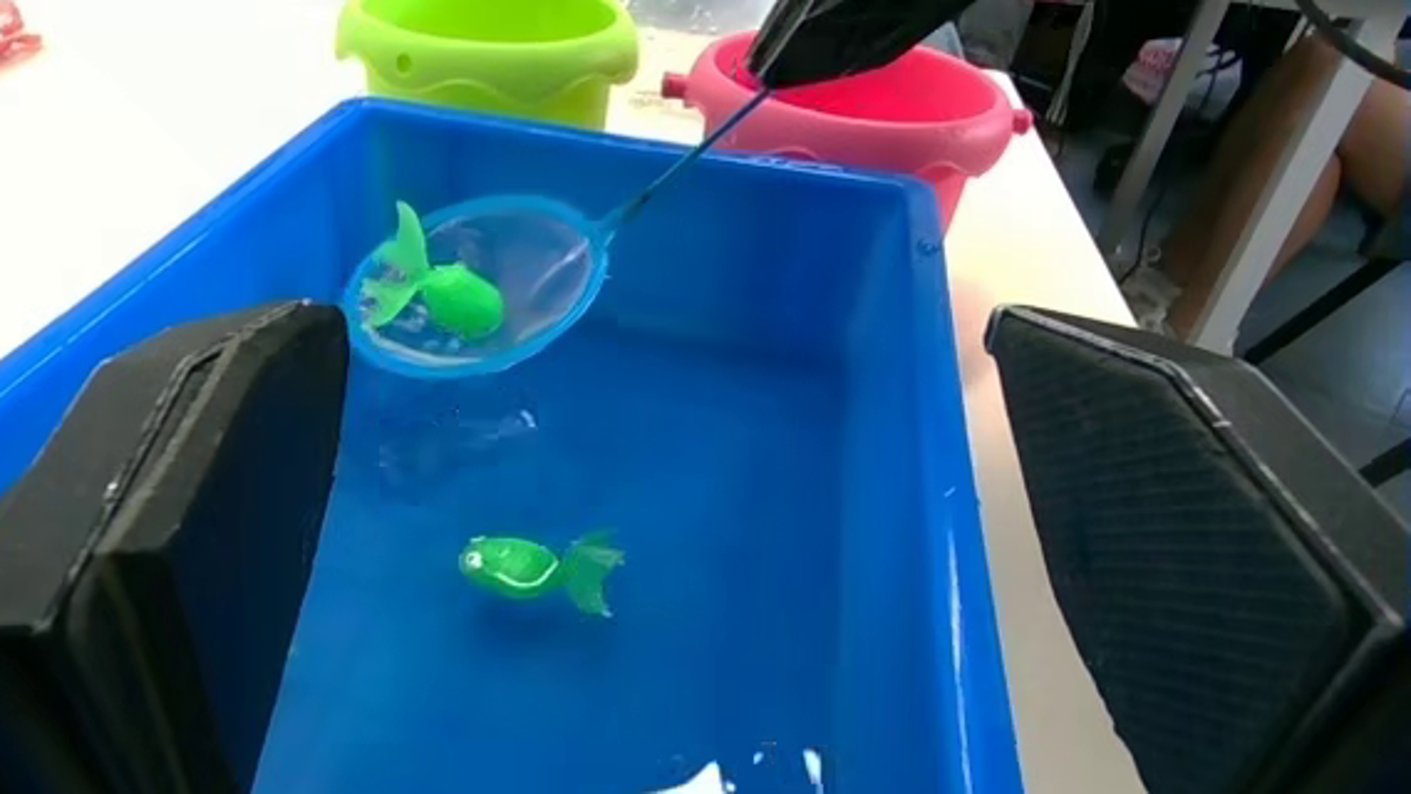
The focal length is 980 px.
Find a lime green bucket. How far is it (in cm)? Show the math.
Position in the image: (549, 65)
Opposite edges: (342, 18), (636, 62)
Apparent span = sqrt((636 - 342)^2 + (62 - 18)^2) = 297 px
Actual span: about 11.0 cm
Distance from the camera = focal length * actual span / apparent span = 980 * 11.0 / 297 = 36.3 cm
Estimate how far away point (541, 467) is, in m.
0.28
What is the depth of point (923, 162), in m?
0.28
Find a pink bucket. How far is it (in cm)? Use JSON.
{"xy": [834, 125], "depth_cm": 27.7}
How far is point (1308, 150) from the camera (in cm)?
111.0
